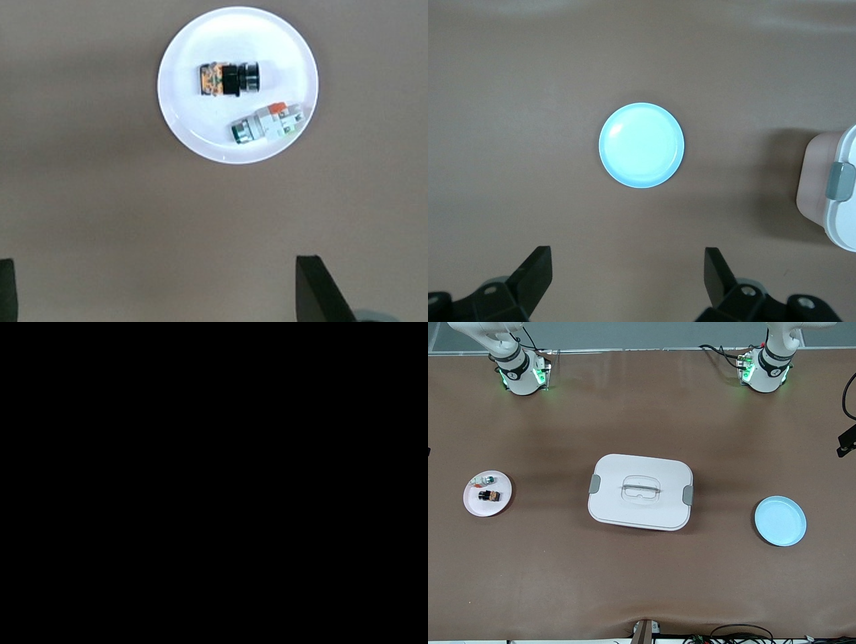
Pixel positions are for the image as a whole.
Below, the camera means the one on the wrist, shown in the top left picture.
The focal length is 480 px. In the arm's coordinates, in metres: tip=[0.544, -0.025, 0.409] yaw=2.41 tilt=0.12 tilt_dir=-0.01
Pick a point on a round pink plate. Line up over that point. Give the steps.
Round pink plate: pixel (187, 110)
Where the gripper would land: (204, 79)
Offset right in the picture ≈ -0.021 m
Offset up in the picture ≈ -0.041 m
Picture right, in the arm's axes = (cos(yaw), sin(yaw)) = (cos(2.41), sin(2.41)) = (-0.744, 0.668)
Picture up, in the arm's axes = (-sin(yaw), cos(yaw)) = (-0.668, -0.744)
Move = offset right × picture right + offset up × picture up = -0.021 × (-0.744, 0.668) + (-0.041) × (-0.668, -0.744) = (0.043, 0.016) m
Target = tip + move = (0.544, -0.025) + (0.043, 0.016) = (0.587, -0.009) m
Distance to move = √(0.043² + 0.016²) = 0.046 m
Already lined up (within 0.02 m)? 0.046 ≥ 0.02, so no
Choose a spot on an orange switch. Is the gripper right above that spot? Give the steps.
Orange switch: pixel (232, 79)
Where the gripper would land: (204, 79)
Offset right in the picture ≈ 0.033 m
Offset up in the picture ≈ 0.000 m
Picture right, in the arm's axes = (cos(yaw), sin(yaw)) = (cos(2.41), sin(2.41)) = (-0.744, 0.668)
Picture up, in the arm's axes = (-sin(yaw), cos(yaw)) = (-0.668, -0.744)
Move = offset right × picture right + offset up × picture up = 0.033 × (-0.744, 0.668) + 0.000 × (-0.668, -0.744) = (-0.025, 0.022) m
Target = tip + move = (0.544, -0.025) + (-0.025, 0.022) = (0.519, -0.003) m
Distance to move = √((-0.025)² + 0.022²) = 0.033 m
Lined up (within 0.02 m)? 0.033 ≥ 0.02, so no
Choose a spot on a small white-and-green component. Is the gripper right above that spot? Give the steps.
Small white-and-green component: pixel (266, 123)
Where the gripper would land: (204, 79)
Offset right in the picture ≈ 0.072 m
Offset up in the picture ≈ -0.052 m
Picture right, in the arm's axes = (cos(yaw), sin(yaw)) = (cos(2.41), sin(2.41)) = (-0.744, 0.668)
Picture up, in the arm's axes = (-sin(yaw), cos(yaw)) = (-0.668, -0.744)
Move = offset right × picture right + offset up × picture up = 0.072 × (-0.744, 0.668) + (-0.052) × (-0.668, -0.744) = (-0.019, 0.087) m
Target = tip + move = (0.544, -0.025) + (-0.019, 0.087) = (0.525, 0.062) m
Distance to move = √((-0.019)² + 0.087²) = 0.089 m
Lined up (within 0.02 m)? 0.089 ≥ 0.02, so no
